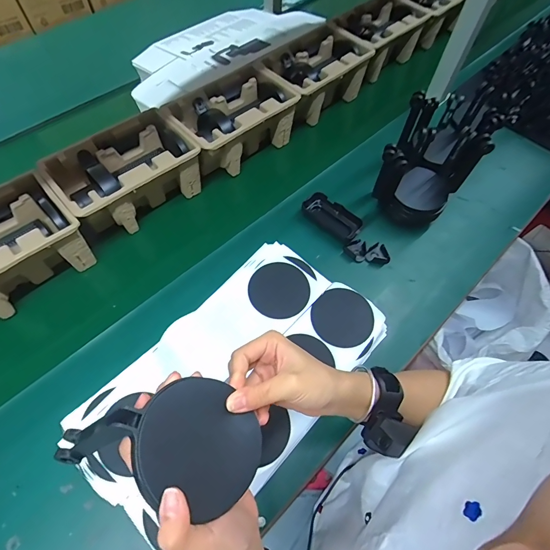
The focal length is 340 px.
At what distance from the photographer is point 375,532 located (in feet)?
1.013

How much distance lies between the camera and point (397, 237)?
1.966ft

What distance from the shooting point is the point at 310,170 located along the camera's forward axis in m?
0.836

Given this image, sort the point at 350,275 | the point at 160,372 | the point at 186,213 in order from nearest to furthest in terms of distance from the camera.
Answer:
the point at 160,372, the point at 350,275, the point at 186,213

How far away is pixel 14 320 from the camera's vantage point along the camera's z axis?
568 mm

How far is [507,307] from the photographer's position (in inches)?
35.86

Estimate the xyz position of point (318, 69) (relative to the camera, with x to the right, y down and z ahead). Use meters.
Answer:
(0.088, -0.418, 0.698)

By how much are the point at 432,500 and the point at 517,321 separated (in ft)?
2.610

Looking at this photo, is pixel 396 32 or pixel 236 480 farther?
pixel 396 32

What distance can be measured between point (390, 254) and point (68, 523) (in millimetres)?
580

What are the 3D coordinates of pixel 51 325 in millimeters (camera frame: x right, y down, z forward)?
(-390, 89, 599)

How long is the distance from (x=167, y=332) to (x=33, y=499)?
0.807 feet

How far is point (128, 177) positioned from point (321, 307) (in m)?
0.364

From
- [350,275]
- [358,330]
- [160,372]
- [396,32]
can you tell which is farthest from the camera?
[396,32]

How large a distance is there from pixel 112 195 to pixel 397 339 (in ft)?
1.606

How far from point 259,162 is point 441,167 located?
356 millimetres

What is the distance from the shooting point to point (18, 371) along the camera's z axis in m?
0.610

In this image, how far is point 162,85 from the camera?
27.54 inches

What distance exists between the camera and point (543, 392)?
0.794 ft

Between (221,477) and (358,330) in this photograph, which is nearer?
(221,477)

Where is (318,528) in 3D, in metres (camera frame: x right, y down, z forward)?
(0.062, 0.359, 0.485)

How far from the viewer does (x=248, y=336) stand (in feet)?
1.623

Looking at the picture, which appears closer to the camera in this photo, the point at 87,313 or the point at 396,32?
the point at 87,313
